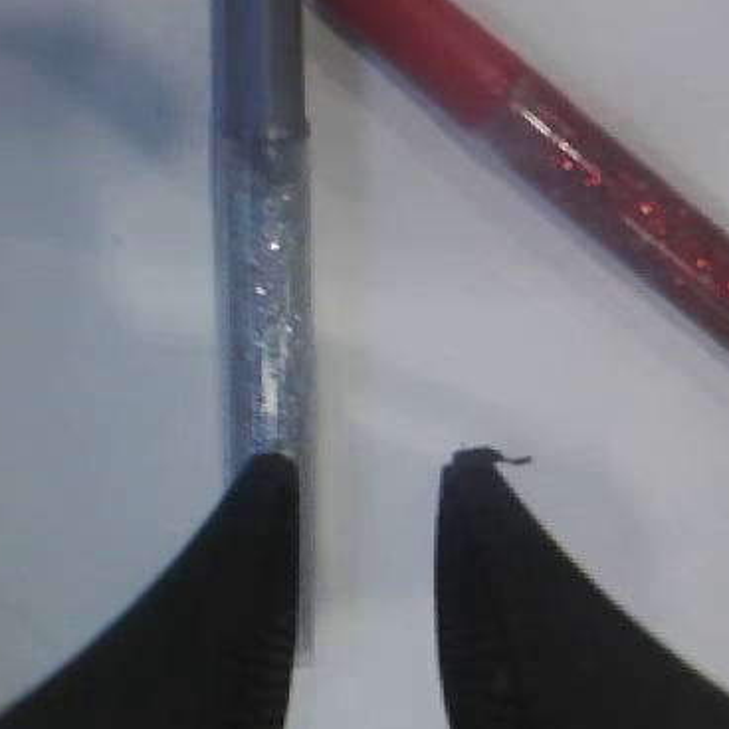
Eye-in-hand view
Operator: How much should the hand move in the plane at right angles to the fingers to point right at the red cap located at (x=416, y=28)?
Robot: right 0.8 centimeters and up 5.3 centimeters
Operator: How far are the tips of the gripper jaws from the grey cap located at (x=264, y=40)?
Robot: 7.3 centimeters
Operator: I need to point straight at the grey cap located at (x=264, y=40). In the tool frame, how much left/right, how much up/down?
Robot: left 1.6 centimeters and up 5.1 centimeters
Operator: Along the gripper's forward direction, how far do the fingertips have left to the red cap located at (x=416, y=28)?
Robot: 5.0 centimeters
